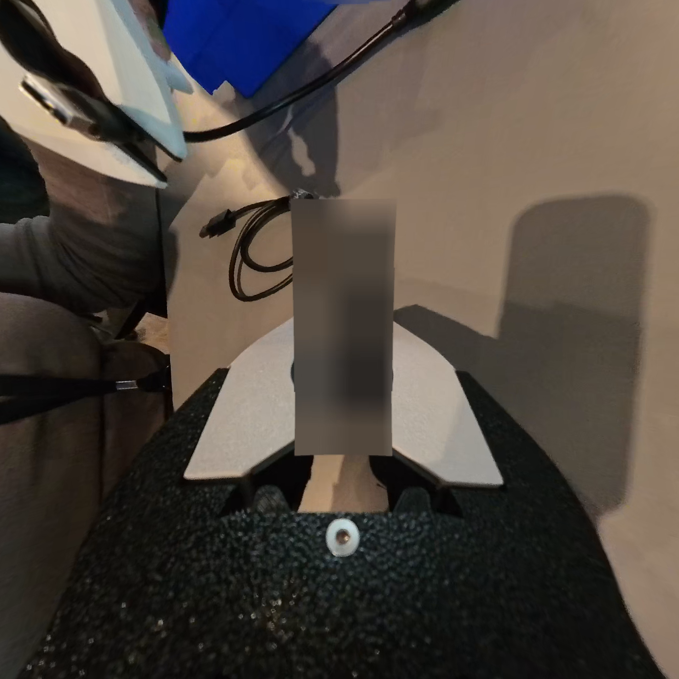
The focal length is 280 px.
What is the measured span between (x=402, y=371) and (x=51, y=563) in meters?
0.245

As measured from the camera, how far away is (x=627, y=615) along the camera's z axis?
0.147 feet

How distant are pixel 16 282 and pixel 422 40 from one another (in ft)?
1.317

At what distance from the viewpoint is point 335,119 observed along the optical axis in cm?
21.0

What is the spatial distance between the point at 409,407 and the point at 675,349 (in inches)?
4.20

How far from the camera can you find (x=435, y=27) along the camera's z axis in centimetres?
17.8

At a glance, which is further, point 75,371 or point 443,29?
point 75,371

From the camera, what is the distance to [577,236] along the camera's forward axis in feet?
0.408

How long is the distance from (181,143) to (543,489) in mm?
161

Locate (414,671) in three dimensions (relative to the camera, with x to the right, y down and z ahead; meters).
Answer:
(0.010, 0.043, 0.037)

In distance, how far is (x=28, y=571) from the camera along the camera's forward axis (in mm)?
163

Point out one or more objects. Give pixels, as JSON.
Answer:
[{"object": "coiled black cable", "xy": [253, 264]}]

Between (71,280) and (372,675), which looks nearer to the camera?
(372,675)

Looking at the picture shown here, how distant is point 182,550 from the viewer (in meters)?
0.048

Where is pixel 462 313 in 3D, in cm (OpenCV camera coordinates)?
(6.2, -1.3, 14.4)

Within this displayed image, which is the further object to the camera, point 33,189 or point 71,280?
point 33,189

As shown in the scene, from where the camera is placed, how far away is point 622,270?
0.115 metres

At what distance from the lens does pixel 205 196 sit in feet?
0.930
